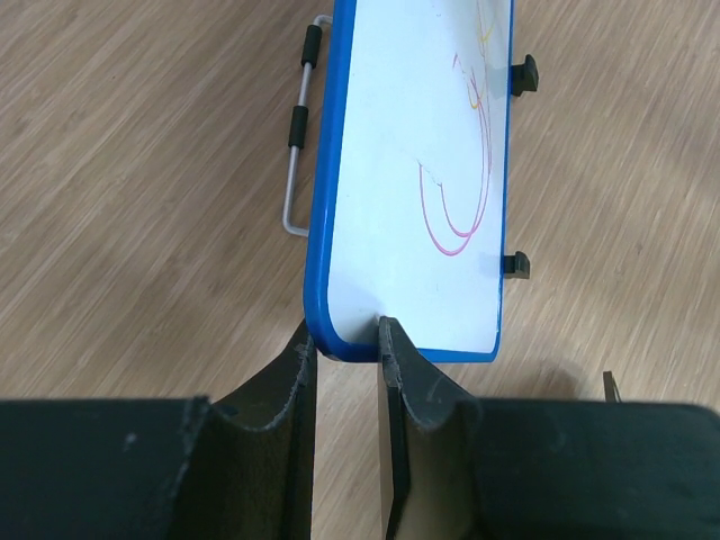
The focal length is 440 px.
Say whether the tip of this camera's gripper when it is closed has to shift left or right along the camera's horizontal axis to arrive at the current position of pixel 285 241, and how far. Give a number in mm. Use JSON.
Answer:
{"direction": "left", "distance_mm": 44}

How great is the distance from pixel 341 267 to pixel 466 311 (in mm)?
127

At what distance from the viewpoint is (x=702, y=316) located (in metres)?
0.39

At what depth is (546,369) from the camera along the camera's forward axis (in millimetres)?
329

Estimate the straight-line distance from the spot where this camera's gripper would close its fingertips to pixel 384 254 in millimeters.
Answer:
27

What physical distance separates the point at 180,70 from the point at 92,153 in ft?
0.24

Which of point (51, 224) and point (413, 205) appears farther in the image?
point (51, 224)

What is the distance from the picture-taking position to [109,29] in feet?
0.85

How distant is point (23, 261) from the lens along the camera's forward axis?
0.760ft

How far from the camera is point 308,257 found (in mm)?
123

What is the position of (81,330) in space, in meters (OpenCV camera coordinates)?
(-0.151, 0.031, 0.237)

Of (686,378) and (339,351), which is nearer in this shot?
(339,351)

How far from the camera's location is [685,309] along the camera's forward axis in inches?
15.04

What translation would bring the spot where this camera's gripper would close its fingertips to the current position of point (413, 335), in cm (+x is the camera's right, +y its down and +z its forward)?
(2.4, 0.7, 2.4)

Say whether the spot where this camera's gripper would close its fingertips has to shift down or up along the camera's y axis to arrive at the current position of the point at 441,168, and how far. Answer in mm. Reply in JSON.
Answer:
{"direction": "up", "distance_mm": 65}

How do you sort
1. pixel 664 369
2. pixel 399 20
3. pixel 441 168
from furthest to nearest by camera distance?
1. pixel 664 369
2. pixel 441 168
3. pixel 399 20

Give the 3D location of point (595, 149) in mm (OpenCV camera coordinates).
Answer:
(198, -104, 369)

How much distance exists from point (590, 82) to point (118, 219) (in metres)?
0.38

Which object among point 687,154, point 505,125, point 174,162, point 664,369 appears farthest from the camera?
point 687,154

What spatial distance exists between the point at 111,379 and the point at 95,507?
244mm

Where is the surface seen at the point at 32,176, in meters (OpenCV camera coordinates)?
(-0.179, -0.052, 0.237)

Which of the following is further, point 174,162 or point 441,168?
point 174,162

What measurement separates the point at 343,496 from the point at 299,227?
0.17 m

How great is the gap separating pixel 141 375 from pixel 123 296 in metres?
0.04

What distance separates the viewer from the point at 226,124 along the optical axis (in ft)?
0.90

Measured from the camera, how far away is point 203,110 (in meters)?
0.27

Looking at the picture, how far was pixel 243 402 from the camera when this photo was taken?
7.7cm
